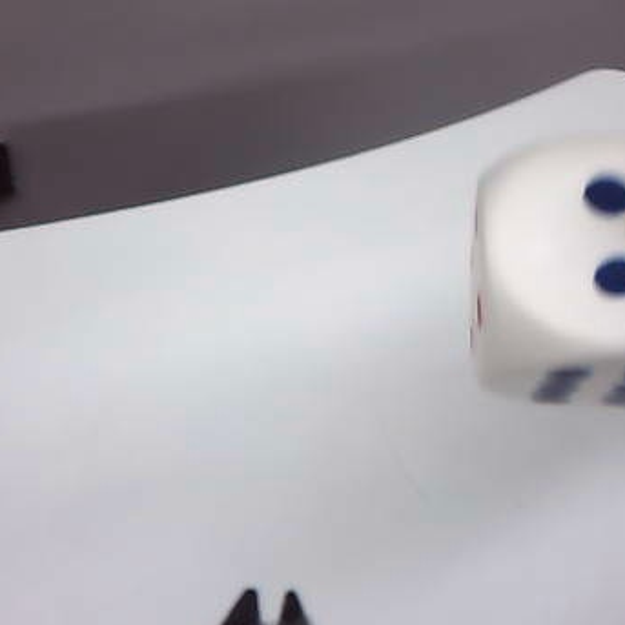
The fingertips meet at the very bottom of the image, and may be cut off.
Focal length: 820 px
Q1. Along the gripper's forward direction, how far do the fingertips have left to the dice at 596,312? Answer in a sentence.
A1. Depth-wise, along the approach, the dice at 596,312 lies in front of the fingers by 16 cm.

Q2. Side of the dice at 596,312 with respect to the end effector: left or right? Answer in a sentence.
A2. For alignment with the dice at 596,312, the direction of travel is right.

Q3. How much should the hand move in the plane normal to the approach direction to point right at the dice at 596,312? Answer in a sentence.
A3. Move the gripper 9 cm to the right and 5 cm down.

